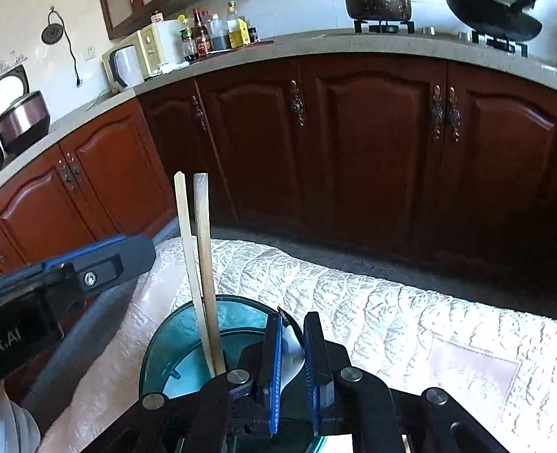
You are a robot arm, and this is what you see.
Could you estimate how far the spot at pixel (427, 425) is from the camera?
5.0 centimeters
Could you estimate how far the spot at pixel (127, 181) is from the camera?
109.8 centimeters
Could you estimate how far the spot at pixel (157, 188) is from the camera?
126.2 centimeters
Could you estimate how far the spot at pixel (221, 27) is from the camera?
98.6 centimeters
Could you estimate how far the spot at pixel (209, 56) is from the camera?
95.2 centimeters
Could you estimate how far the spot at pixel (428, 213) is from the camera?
76.9 centimeters
